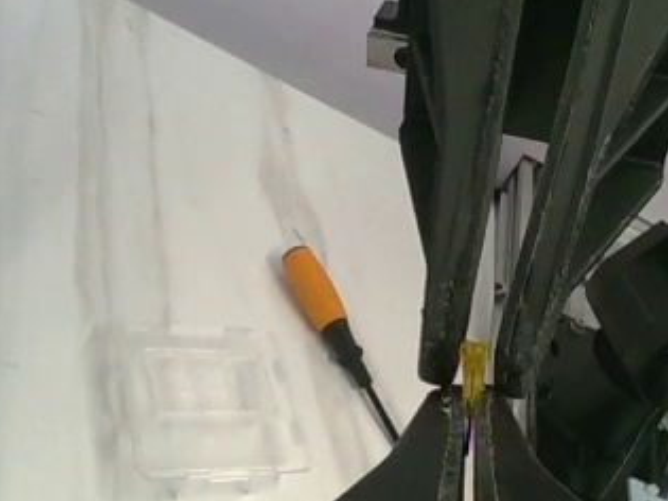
**What's the camera depth reading for the surface at (471,219)? Round it. Reply in plain English.**
I'd say 14 cm.

**Report the depth value at the surface at (251,243). Round it. Reply in plain English.**
Around 53 cm.

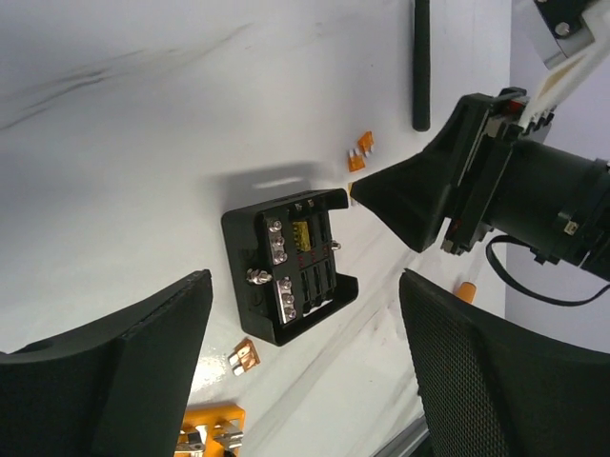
**What's the camera depth reading for the surface at (180,260)? Round it. Reply in plain English.**
I'd say 21 cm.

**Report the depth value at the surface at (304,403). Round it. Reply in plain English.**
Around 29 cm.

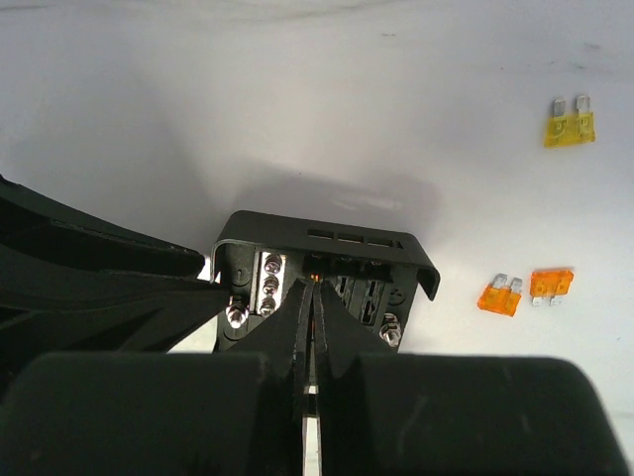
**What's the camera depth reading for the surface at (391,136)? Round it. Reply in plain English.**
I'd say 16 cm.

**Report the depth value at the surface at (116,54). Round it. Reply in plain English.**
Around 15 cm.

